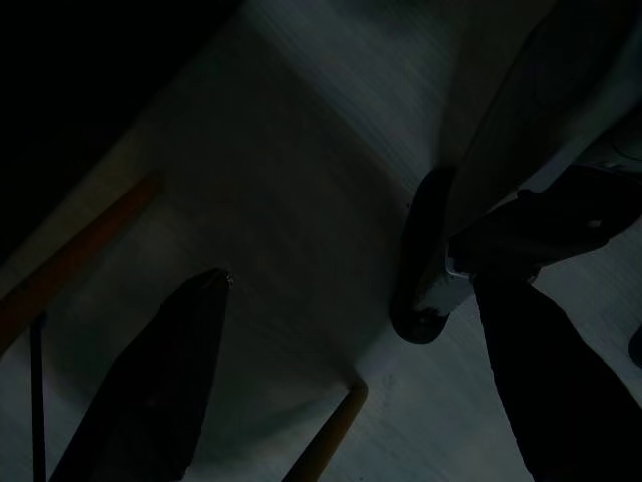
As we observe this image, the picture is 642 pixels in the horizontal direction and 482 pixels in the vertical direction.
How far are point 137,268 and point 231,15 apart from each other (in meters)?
0.35

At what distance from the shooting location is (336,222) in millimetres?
524

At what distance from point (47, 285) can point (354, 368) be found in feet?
1.19

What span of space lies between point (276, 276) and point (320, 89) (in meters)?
0.24

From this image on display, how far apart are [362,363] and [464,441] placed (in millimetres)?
172

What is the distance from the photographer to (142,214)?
21.25 inches

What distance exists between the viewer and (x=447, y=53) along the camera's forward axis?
491mm

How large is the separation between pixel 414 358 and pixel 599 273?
245 mm

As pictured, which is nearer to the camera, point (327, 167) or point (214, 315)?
point (214, 315)

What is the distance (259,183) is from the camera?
522 millimetres

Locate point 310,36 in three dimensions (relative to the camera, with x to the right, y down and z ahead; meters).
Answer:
(-0.017, -0.244, 0.489)

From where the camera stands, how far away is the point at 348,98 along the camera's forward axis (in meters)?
0.50

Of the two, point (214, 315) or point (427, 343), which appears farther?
point (427, 343)

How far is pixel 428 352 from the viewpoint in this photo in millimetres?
519

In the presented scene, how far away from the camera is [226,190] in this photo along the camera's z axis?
1.722ft

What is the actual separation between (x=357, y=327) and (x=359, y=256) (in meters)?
0.09

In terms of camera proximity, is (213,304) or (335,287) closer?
(213,304)

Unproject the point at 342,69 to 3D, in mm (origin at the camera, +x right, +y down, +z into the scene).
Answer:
(22, -205, 492)

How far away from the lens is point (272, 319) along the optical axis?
541mm

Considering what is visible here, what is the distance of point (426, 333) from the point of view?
465 millimetres

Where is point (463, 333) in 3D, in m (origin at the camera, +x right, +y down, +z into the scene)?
(0.174, 0.117, 0.509)
